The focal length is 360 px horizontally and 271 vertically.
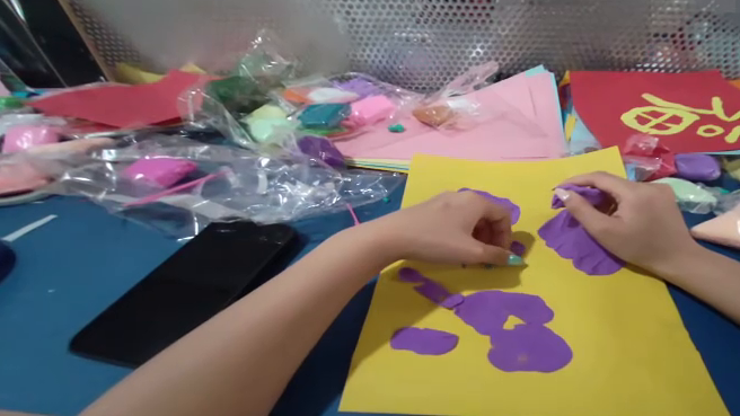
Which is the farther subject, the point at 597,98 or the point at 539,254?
the point at 597,98

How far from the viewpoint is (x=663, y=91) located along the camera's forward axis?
1.346ft

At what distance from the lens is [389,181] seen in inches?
14.41

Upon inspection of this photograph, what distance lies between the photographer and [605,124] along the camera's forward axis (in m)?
0.40

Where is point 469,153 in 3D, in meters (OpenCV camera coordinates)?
(0.110, -0.081, 0.394)

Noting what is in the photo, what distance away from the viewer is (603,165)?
0.31 metres

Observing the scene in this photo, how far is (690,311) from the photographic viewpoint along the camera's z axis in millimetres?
193

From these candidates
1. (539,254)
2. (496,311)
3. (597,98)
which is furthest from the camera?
(597,98)

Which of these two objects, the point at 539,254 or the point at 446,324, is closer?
the point at 446,324

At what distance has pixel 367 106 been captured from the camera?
488 millimetres

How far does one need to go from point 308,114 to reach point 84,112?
307 mm

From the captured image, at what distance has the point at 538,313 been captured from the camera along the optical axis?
0.718 ft

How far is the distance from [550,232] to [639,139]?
17.1 centimetres

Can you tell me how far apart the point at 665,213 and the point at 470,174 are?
186 mm

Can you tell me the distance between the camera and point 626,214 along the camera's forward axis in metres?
0.21

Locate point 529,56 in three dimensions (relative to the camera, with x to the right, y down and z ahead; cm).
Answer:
(25.6, -32.8, 56.1)

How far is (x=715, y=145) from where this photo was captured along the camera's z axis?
0.31 meters

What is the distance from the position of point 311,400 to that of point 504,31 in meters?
0.68

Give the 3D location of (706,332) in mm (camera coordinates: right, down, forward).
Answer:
(212, 106, 179)

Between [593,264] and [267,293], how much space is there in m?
0.23

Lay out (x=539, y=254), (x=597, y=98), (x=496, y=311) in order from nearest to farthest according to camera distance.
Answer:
(x=496, y=311)
(x=539, y=254)
(x=597, y=98)

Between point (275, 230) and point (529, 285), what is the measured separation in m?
0.22
